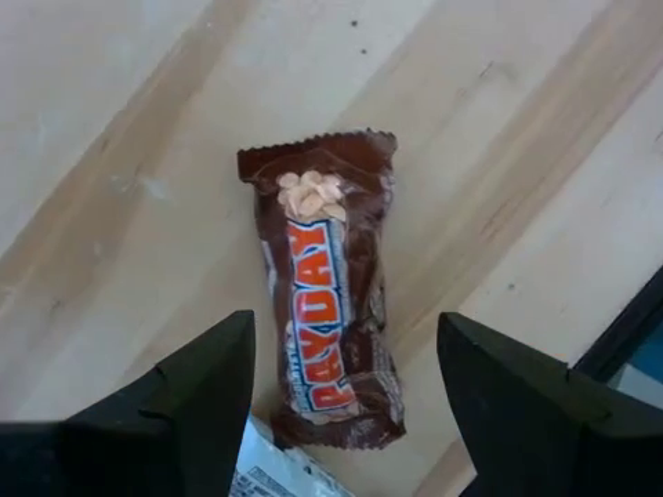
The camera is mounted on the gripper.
**Question:** My fingers vs the brown candy bar at (325, 311): how far apart, left to right?
**Answer:** 5 millimetres left

**Question:** Forward gap along the approach axis between gripper tips and the brown candy bar at (325, 311)?
**Answer:** about 11 millimetres

